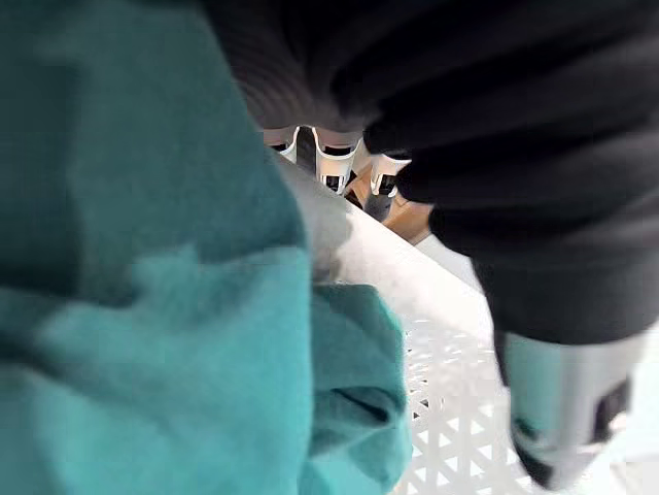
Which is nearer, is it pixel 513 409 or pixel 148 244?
pixel 148 244

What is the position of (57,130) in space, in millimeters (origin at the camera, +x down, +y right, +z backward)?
(-25, -56, -62)

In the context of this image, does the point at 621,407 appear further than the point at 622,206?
Yes

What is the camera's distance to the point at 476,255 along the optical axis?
6.6 cm

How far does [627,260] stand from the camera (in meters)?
0.055

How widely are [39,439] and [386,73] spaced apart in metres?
0.073

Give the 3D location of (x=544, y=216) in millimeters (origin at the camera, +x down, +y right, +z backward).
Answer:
(-7, 37, -55)

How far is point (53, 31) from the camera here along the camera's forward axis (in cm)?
4.6

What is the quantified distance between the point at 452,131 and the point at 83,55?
0.061m

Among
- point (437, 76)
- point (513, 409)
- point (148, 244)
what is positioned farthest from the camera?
point (513, 409)

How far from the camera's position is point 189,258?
54 millimetres

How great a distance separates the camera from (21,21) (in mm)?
44

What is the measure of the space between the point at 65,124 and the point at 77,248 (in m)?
0.025

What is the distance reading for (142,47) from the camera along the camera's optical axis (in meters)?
0.047

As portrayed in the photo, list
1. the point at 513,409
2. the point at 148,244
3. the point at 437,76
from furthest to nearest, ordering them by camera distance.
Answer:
the point at 513,409
the point at 148,244
the point at 437,76

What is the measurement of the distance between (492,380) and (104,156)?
187 millimetres

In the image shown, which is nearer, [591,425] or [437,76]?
[437,76]

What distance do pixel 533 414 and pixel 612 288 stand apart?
4.5 cm

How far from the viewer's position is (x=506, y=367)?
3.47 inches

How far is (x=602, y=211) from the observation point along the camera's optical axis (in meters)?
0.051

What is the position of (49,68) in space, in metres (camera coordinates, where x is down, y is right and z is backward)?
(-0.038, -0.057, -0.061)

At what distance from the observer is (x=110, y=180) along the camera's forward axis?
66 millimetres

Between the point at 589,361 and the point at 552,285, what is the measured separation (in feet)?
0.079
